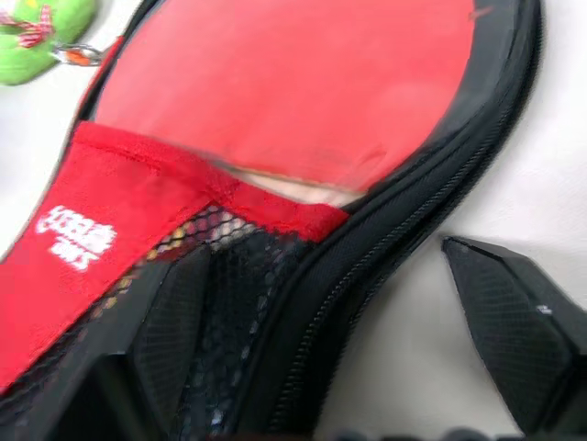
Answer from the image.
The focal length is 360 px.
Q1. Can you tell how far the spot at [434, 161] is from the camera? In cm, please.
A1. ~9.9 cm.

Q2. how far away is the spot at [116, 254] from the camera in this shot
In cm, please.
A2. ~11.6 cm.

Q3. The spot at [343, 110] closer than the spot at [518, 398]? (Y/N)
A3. N.

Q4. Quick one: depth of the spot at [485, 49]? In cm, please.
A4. ~10.9 cm.

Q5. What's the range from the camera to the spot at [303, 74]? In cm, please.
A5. ~12.7 cm.

